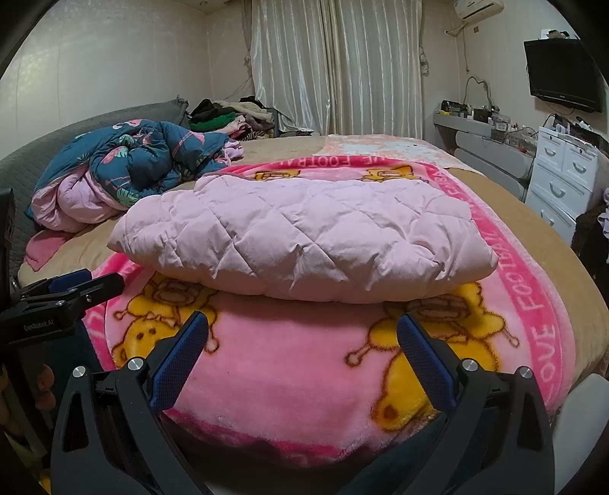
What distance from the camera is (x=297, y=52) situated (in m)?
2.10

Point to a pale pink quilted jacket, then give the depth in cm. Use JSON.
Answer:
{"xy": [304, 236], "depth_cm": 25.8}

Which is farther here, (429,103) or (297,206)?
(429,103)

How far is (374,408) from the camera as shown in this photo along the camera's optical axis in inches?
7.10

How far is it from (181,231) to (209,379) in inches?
7.63

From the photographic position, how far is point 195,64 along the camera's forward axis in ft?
6.71

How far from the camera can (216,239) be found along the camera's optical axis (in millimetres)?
274

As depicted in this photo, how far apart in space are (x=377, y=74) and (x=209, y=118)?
6.593ft

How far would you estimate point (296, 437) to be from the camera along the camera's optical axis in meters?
0.18

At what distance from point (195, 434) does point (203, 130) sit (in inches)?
97.11

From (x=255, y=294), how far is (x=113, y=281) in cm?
17.5

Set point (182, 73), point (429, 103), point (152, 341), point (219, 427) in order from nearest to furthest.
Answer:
point (219, 427) → point (152, 341) → point (182, 73) → point (429, 103)

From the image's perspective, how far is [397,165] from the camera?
749mm

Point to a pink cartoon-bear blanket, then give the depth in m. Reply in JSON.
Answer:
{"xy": [289, 373], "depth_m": 0.222}

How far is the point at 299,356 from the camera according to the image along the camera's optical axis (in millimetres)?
235

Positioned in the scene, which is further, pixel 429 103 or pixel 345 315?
pixel 429 103

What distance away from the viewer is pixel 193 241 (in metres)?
0.27

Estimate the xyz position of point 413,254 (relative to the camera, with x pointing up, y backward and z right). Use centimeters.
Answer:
(-0.5, -22.5, 11.5)

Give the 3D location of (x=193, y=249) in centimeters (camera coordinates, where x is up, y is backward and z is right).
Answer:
(0.1, -27.3, -13.7)
